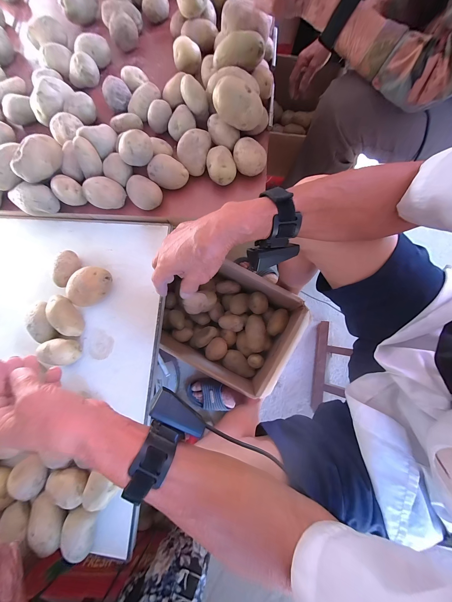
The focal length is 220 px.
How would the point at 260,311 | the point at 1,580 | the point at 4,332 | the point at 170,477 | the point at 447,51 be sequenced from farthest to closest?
the point at 260,311 → the point at 4,332 → the point at 447,51 → the point at 1,580 → the point at 170,477

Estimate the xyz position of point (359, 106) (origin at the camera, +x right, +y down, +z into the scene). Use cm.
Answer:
(22.7, -33.2, 38.1)

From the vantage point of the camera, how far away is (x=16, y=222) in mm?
472

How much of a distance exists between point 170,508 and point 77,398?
0.475 ft

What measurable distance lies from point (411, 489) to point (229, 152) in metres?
0.60

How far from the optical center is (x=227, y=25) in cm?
39.2

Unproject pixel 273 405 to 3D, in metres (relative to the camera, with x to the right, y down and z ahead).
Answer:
(0.164, 0.359, 0.769)

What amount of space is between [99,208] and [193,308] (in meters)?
0.27

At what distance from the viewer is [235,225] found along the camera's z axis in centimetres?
25.0

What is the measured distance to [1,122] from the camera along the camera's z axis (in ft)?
1.49

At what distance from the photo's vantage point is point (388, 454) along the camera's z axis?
1.050ft

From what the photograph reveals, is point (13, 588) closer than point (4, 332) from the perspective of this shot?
Yes

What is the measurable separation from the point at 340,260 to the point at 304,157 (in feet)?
1.02

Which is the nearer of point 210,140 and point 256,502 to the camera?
point 256,502

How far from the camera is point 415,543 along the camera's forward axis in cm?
30.7

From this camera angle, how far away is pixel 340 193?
255 millimetres

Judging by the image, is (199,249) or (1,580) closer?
(199,249)

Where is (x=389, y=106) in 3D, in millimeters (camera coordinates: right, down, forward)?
(284, -338, 389)

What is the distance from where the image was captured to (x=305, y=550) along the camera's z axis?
0.673ft

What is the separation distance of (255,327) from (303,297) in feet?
0.82

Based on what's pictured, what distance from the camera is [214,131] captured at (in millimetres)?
422

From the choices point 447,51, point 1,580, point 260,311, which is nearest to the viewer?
point 1,580

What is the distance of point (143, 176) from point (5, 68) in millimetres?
450
